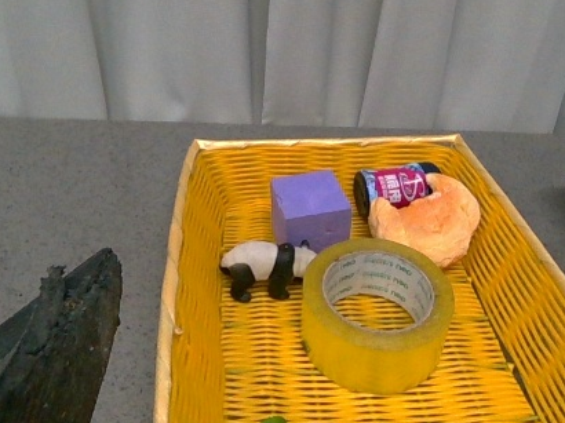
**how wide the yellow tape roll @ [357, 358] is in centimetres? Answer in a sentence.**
It measures about 10.5 cm.

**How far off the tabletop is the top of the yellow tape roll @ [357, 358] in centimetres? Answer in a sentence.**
It reaches 5.7 cm.

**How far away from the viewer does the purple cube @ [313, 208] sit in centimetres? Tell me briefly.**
Estimated at 45.4 cm.

